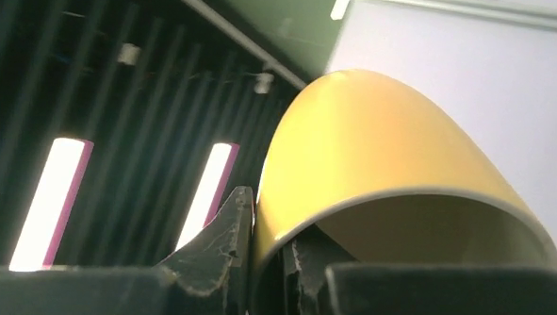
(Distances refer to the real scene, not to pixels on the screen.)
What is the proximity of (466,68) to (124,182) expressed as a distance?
2.308 meters

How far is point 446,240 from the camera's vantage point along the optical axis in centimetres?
14.7

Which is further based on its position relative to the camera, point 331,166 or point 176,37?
point 176,37

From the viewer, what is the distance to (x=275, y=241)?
0.313 feet

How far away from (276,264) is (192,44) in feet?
9.041

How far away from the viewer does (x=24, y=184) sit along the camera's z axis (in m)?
2.158

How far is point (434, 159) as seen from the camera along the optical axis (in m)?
0.100

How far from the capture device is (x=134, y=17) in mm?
2319

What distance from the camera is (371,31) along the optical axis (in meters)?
0.867

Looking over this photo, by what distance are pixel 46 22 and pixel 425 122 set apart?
2238 mm

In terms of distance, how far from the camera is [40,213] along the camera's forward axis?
7.032 ft

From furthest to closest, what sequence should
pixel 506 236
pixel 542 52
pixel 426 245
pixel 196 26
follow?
pixel 196 26 → pixel 542 52 → pixel 426 245 → pixel 506 236

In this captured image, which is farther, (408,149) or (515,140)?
(515,140)

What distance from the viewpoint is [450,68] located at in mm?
789

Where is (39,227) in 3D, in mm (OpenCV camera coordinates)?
(-1278, 375, 2157)

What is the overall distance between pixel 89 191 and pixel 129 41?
934 millimetres

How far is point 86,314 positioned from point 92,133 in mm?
2563

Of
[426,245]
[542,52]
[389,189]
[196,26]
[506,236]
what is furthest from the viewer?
[196,26]

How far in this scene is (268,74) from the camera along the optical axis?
311.5cm

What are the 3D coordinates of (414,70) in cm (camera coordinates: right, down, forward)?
(27.3, -17.6, 81.9)

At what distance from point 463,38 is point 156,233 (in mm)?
2637

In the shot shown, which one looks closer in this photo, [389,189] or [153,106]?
[389,189]

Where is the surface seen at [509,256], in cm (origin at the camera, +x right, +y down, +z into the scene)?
(6.9, 3.0, 12.2)
